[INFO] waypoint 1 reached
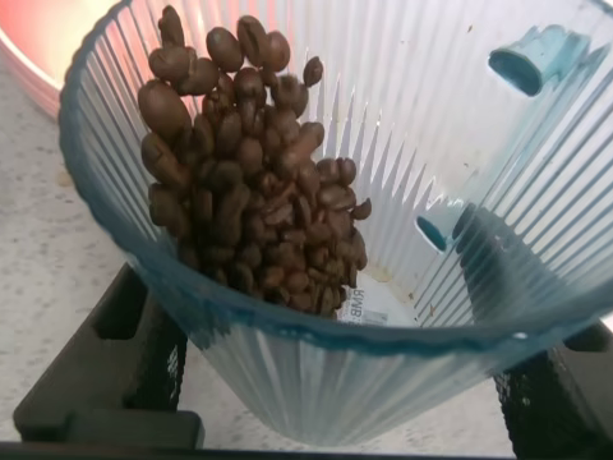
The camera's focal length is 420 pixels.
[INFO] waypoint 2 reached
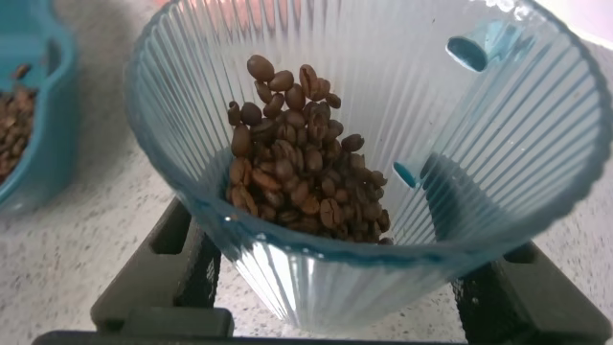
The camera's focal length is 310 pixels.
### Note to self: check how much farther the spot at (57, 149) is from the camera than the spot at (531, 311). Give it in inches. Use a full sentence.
In this image, the spot at (57, 149) is behind the spot at (531, 311) by roughly 5.5 inches.

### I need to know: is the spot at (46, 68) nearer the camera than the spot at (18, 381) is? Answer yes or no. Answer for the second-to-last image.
no

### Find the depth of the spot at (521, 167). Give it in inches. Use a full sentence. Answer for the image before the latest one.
The spot at (521, 167) appears at a camera distance of 4.5 inches.

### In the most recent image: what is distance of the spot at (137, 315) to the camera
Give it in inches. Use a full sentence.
The z-distance from the camera to the spot at (137, 315) is 2.5 inches.

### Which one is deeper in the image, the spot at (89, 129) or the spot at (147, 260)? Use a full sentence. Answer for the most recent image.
As for the spot at (147, 260) and the spot at (89, 129), the farther away is the spot at (89, 129).

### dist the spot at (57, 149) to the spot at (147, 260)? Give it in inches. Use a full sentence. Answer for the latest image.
The distance from the spot at (57, 149) to the spot at (147, 260) is 7.4 inches.

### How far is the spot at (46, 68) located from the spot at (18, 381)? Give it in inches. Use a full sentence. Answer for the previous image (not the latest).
The distance from the spot at (46, 68) to the spot at (18, 381) is 7.0 inches.

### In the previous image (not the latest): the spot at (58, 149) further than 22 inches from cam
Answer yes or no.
no

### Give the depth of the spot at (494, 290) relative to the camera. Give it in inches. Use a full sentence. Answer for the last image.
The spot at (494, 290) has a depth from the camera of 3.1 inches.

